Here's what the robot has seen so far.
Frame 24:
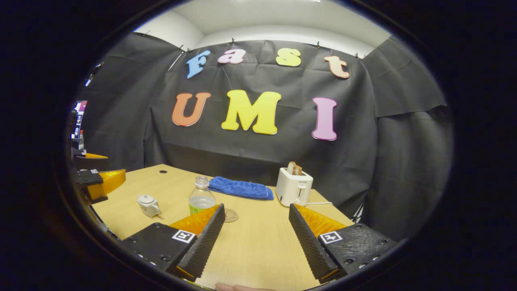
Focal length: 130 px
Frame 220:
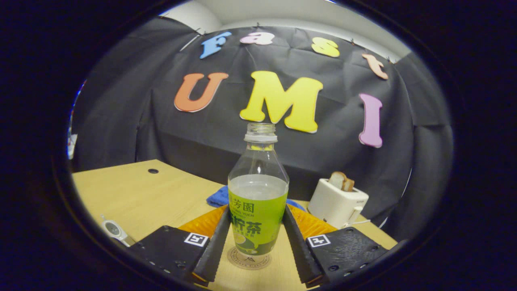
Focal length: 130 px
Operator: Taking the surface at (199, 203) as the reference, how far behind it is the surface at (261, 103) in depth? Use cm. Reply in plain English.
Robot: The surface at (261, 103) sits deeper in the scene than the surface at (199, 203), by 22.7 centimeters.
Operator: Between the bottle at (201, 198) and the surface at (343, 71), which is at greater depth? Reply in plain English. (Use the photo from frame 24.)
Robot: Between the bottle at (201, 198) and the surface at (343, 71), the greater distance from the camera belongs to the surface at (343, 71).
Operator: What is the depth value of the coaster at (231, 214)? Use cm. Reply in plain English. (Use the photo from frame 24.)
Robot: The coaster at (231, 214) appears at a camera distance of 39.7 centimeters.
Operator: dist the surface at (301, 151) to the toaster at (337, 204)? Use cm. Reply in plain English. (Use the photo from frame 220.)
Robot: Measured in 3D, the distance from the surface at (301, 151) to the toaster at (337, 204) is 29.9 centimeters.
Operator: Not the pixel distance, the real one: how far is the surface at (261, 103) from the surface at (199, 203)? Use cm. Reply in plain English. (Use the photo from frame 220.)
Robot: The real-world distance between the surface at (261, 103) and the surface at (199, 203) is approximately 54.3 centimeters.
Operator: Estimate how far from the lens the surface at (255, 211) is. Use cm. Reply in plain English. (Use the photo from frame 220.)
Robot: Measured from the camera, the surface at (255, 211) is 10.0 centimeters away.
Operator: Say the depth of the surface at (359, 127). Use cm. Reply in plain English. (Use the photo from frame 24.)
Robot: The camera depth at the surface at (359, 127) is 64.5 centimeters.
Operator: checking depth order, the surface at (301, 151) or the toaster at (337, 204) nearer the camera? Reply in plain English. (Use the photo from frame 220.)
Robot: Comparing the surface at (301, 151) with the toaster at (337, 204), the nearer to the camera is the toaster at (337, 204).
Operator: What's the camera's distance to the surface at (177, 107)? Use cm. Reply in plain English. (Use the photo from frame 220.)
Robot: The range from the camera to the surface at (177, 107) is 64.5 centimeters.
